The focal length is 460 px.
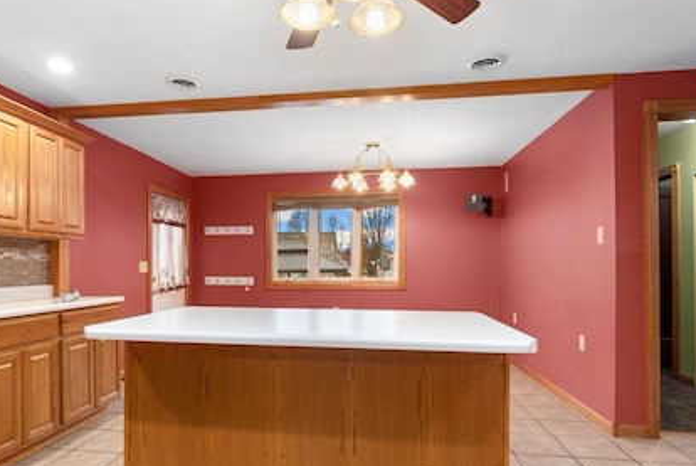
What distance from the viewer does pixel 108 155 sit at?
13.9 feet

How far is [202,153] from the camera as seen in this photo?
5.03 metres

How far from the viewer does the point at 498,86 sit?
3348mm

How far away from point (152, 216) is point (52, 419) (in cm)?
271

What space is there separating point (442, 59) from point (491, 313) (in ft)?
12.3

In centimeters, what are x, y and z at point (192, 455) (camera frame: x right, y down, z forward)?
(-65, 92, 177)

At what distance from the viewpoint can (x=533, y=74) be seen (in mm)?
3256

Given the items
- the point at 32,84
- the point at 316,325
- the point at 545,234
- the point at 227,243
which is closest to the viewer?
the point at 316,325

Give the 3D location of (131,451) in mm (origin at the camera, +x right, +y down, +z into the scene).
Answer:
(-914, 923, 1782)

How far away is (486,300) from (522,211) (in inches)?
51.9

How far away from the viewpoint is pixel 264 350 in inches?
69.7

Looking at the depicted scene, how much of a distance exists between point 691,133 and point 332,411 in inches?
182

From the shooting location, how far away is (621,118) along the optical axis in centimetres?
328

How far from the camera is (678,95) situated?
328cm

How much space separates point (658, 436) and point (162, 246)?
493cm

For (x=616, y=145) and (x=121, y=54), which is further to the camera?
(x=616, y=145)

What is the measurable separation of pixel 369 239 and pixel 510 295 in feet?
6.11

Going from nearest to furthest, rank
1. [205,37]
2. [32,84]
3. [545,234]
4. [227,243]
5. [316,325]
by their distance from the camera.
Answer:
1. [316,325]
2. [205,37]
3. [32,84]
4. [545,234]
5. [227,243]

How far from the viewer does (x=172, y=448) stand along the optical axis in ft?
5.82

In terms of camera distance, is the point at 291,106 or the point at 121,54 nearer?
the point at 121,54

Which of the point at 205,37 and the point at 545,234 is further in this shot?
the point at 545,234

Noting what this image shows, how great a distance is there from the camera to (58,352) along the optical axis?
2703mm

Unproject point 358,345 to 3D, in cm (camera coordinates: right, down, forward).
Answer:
(3, 38, 150)
